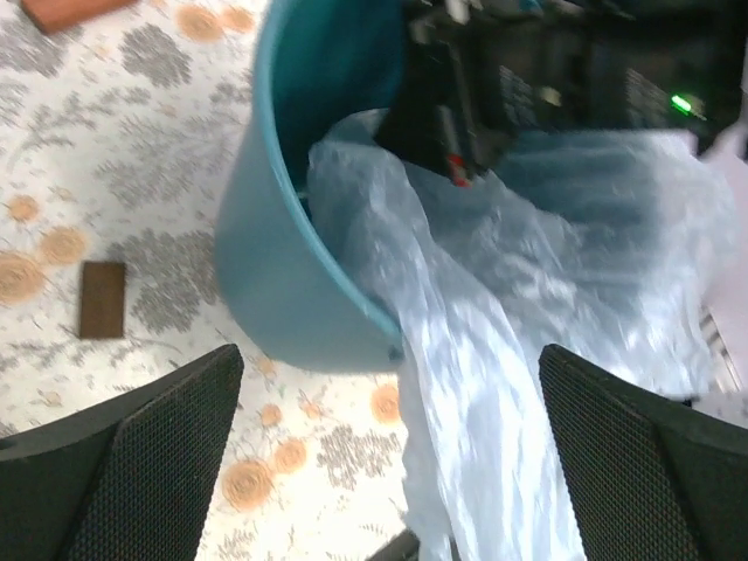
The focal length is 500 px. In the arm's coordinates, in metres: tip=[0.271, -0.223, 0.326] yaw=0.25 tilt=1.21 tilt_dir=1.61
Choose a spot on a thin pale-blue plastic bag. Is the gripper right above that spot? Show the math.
Thin pale-blue plastic bag: at (570, 260)
Spot straight below the gripper: (209, 402)
Error right in the picture: about 0.144 m
Error up in the picture: about 0.070 m
Picture right, in the arm's axes = (cos(yaw), sin(yaw)) = (cos(0.25), sin(0.25)) = (0.969, 0.247)
Picture up, in the arm's axes = (-sin(yaw), cos(yaw)) = (-0.247, 0.969)
Move = error right * picture right + error up * picture up = 0.144 * (0.969, 0.247) + 0.070 * (-0.247, 0.969) = (0.122, 0.103) m
Target = tip + move = (0.271, -0.223) + (0.122, 0.103) = (0.393, -0.120) m
Distance to move = sqrt(0.122^2 + 0.103^2) = 0.160 m
Lined up (within 0.02 m)? 0.160 >= 0.02, so no
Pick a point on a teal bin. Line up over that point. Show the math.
Teal bin: at (326, 67)
Spot straight below the gripper: (209, 402)
Error right in the picture: about 0.019 m
Error up in the picture: about 0.200 m
Picture right, in the arm's axes = (cos(yaw), sin(yaw)) = (cos(0.25), sin(0.25)) = (0.969, 0.247)
Picture up, in the arm's axes = (-sin(yaw), cos(yaw)) = (-0.247, 0.969)
Move = error right * picture right + error up * picture up = 0.019 * (0.969, 0.247) + 0.200 * (-0.247, 0.969) = (-0.031, 0.198) m
Target = tip + move = (0.271, -0.223) + (-0.031, 0.198) = (0.240, -0.025) m
Distance to move = sqrt((-0.031)^2 + 0.198^2) = 0.200 m
Lined up already (within 0.02 m)? 0.200 >= 0.02, so no
